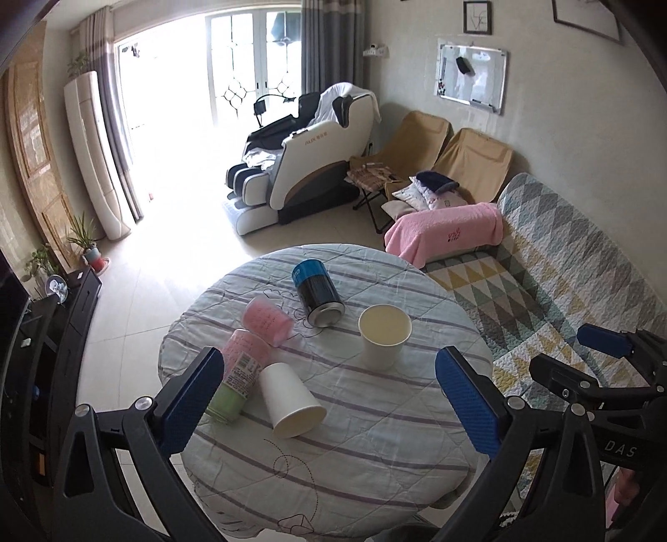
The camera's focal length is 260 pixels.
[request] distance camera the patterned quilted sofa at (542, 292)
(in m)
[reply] around 0.893 m
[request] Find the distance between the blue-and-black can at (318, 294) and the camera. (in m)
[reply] around 0.419 m
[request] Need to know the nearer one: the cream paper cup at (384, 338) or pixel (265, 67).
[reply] the cream paper cup at (384, 338)
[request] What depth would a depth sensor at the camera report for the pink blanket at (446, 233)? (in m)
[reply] around 0.995 m
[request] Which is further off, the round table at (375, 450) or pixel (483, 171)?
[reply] pixel (483, 171)
